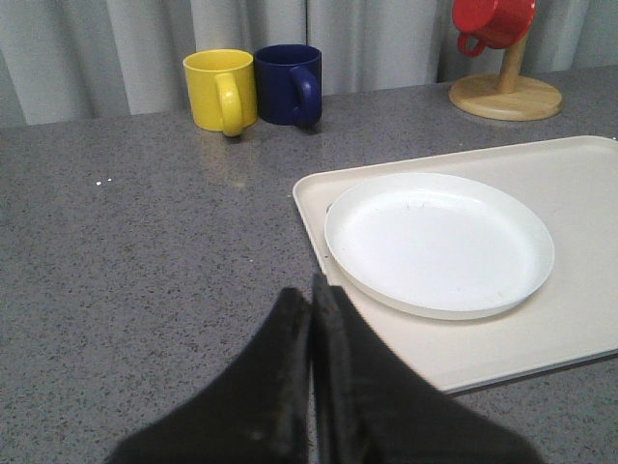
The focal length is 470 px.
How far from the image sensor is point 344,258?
396mm

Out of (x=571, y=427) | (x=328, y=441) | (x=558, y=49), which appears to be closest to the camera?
(x=328, y=441)

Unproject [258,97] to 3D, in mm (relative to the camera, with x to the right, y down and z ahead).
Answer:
(-68, -149, 623)

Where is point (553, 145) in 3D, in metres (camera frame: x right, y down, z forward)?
(0.275, -0.073, 0.539)

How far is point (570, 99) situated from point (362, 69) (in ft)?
0.963

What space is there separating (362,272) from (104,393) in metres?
0.201

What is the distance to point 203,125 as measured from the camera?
61.7cm

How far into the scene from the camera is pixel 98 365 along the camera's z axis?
31.9cm

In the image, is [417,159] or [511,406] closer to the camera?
[511,406]

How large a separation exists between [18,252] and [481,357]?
388mm

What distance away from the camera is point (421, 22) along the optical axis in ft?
2.198

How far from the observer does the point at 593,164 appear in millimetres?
514

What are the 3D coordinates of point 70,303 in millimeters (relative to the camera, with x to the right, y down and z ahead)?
(-185, 71, 368)

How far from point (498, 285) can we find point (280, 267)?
17.2 centimetres

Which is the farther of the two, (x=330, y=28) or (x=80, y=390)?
(x=330, y=28)

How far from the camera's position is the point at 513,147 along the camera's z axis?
20.77 inches

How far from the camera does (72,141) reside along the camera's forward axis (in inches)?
23.59

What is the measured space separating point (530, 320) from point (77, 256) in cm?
36.8

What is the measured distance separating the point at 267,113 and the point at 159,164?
16.1 cm

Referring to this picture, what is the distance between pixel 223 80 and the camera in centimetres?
55.9

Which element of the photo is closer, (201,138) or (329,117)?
(201,138)

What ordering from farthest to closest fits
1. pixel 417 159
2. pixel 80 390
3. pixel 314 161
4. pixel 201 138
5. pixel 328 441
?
pixel 201 138, pixel 314 161, pixel 417 159, pixel 80 390, pixel 328 441

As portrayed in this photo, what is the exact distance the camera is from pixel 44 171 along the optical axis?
53.9 cm
